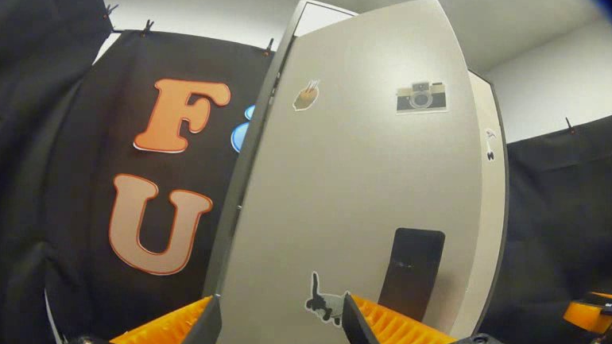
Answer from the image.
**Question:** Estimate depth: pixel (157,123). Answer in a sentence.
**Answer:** Measured from the camera, pixel (157,123) is 68.4 centimetres away.

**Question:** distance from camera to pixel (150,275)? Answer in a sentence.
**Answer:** The estimated depth of pixel (150,275) from the camera is 59.2 centimetres.

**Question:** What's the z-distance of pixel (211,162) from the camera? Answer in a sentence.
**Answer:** Relative to the camera, pixel (211,162) sits at a depth of 72.6 centimetres.

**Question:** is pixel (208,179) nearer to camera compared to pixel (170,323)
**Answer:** No.

